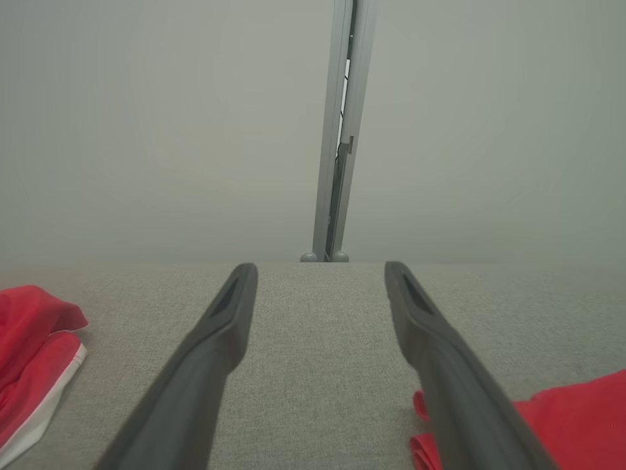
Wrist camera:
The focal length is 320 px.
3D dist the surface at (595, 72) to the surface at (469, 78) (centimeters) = 26.9
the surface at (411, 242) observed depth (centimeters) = 74.8
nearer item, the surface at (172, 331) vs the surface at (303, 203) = surface at (172, 331)
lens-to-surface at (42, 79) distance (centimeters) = 53.8
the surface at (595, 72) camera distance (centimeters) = 60.9
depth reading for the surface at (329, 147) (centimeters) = 63.8
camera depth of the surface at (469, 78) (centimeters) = 60.7
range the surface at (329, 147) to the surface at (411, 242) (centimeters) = 29.8
